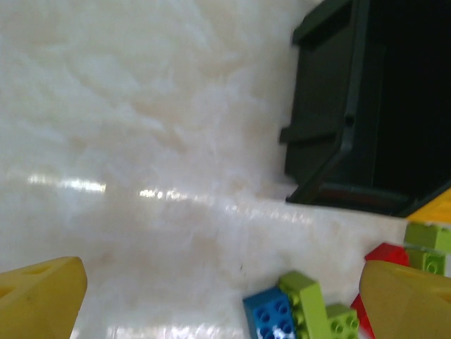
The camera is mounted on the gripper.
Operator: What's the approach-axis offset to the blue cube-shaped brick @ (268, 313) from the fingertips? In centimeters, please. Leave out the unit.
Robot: 7.2
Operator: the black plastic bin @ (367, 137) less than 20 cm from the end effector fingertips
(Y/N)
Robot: N
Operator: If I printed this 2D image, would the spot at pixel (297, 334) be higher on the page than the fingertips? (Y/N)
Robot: N
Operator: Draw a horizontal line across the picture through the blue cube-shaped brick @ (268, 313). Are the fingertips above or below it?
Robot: above
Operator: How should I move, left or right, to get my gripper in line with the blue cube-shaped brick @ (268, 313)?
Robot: right
